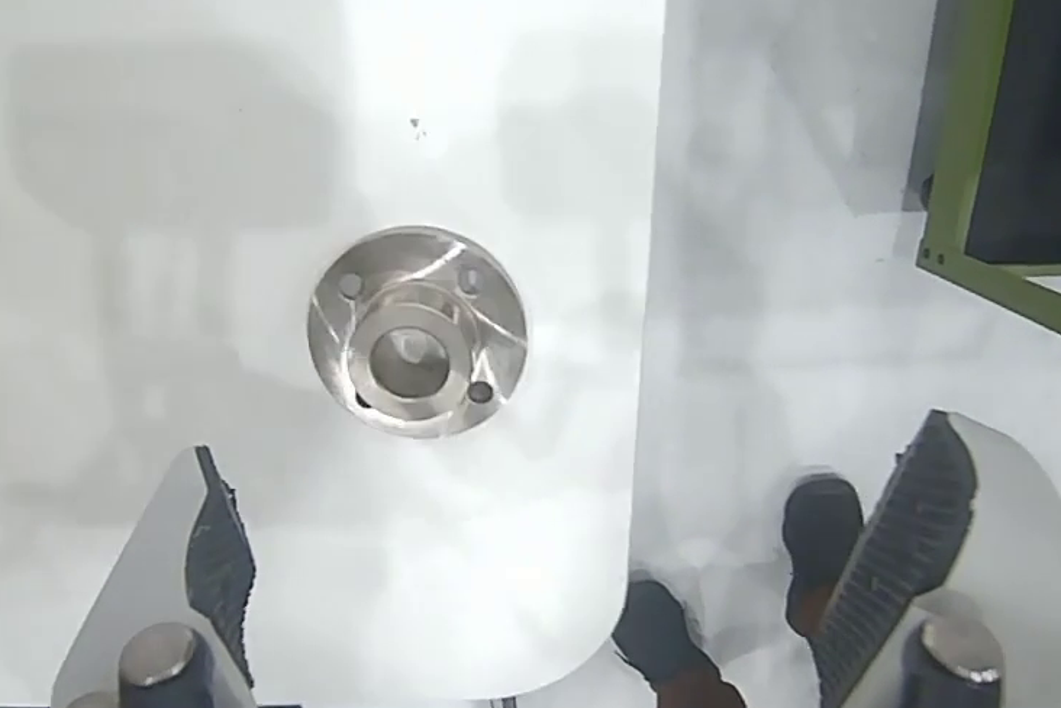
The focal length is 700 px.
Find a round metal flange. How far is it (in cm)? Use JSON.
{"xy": [416, 321], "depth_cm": 17.4}
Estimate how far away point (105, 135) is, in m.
0.160
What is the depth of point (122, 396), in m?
0.191
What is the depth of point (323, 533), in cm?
21.3
